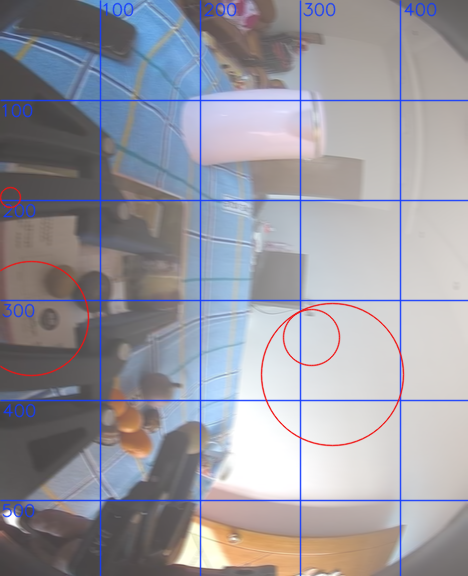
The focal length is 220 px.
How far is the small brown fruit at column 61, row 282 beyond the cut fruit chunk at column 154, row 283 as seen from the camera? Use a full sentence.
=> The small brown fruit at column 61, row 282 sits deeper in the scene than the cut fruit chunk at column 154, row 283, by 2.8 centimeters.
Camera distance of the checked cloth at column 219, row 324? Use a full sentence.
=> Judging by eye, the checked cloth at column 219, row 324 is 46.4 centimeters from the camera.
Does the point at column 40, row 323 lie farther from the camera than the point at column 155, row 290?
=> Yes
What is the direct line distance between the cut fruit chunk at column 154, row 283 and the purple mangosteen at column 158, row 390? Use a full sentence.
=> The actual distance between the cut fruit chunk at column 154, row 283 and the purple mangosteen at column 158, row 390 is close to 20.7 centimeters.
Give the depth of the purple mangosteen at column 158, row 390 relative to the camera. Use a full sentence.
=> The range from the camera to the purple mangosteen at column 158, row 390 is 25.3 centimeters.
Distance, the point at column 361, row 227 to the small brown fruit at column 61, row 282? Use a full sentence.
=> As the crow flies, the point at column 361, row 227 to the small brown fruit at column 61, row 282 is 372.3 centimeters.
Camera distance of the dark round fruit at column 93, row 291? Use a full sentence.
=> The depth of the dark round fruit at column 93, row 291 is 16.5 centimeters.
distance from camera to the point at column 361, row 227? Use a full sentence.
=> The depth of the point at column 361, row 227 is 290.3 centimeters.
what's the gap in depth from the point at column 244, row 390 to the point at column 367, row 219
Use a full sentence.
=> From the viewpoint, the point at column 367, row 219 is farther than the point at column 244, row 390 by approximately 178.8 centimeters.
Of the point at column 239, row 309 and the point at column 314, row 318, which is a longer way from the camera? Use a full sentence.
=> Between the point at column 239, row 309 and the point at column 314, row 318, the one lying at greater depth is the point at column 314, row 318.
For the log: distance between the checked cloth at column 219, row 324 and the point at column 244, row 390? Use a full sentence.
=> As the crow flies, the checked cloth at column 219, row 324 to the point at column 244, row 390 is 107.2 centimeters.
